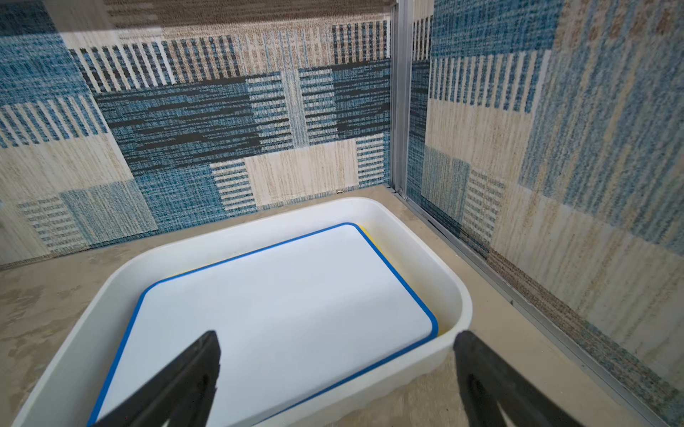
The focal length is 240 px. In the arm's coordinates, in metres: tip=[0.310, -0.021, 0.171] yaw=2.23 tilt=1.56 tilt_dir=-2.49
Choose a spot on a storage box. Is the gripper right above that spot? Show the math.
Storage box: pixel (426, 251)
Spot straight below the gripper: below the image
Error right in the image ≈ 0.089 m
Error up in the image ≈ 0.161 m
Image right, in the arm's axes = (cos(yaw), sin(yaw)) = (cos(2.23), sin(2.23)) = (-0.612, 0.790)
Image up, in the arm's axes = (-sin(yaw), cos(yaw)) = (-0.790, -0.612)
Move = error right * image right + error up * image up = 0.089 * (-0.612, 0.790) + 0.161 * (-0.790, -0.612) = (-0.182, -0.028) m
Target = tip + move = (0.310, -0.021) + (-0.182, -0.028) = (0.128, -0.049) m
Length of the move = sqrt((-0.182)^2 + (-0.028)^2) = 0.184 m
Lined up (within 0.02 m)? 0.184 >= 0.02, so no
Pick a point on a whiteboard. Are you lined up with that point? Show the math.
Whiteboard: pixel (281, 296)
Spot straight below the gripper: below the image
Error right in the image ≈ -0.086 m
Error up in the image ≈ 0.158 m
Image right, in the arm's axes = (cos(yaw), sin(yaw)) = (cos(2.23), sin(2.23)) = (-0.612, 0.790)
Image up, in the arm's axes = (-sin(yaw), cos(yaw)) = (-0.790, -0.612)
Move = error right * image right + error up * image up = -0.086 * (-0.612, 0.790) + 0.158 * (-0.790, -0.612) = (-0.072, -0.165) m
Target = tip + move = (0.310, -0.021) + (-0.072, -0.165) = (0.238, -0.186) m
Length of the move = sqrt((-0.072)^2 + (-0.165)^2) = 0.180 m
Lined up (within 0.02 m)? 0.180 >= 0.02, so no
